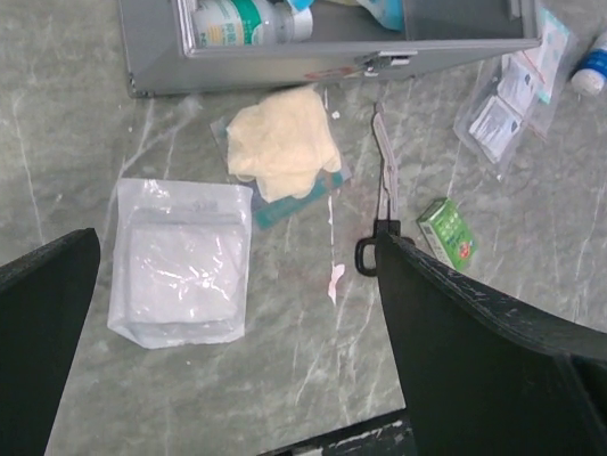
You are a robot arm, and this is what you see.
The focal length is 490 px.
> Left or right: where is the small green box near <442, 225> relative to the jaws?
right
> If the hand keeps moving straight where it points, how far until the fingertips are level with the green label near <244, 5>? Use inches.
about 8.0 inches
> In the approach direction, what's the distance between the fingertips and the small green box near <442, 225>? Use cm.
about 16.0 centimeters
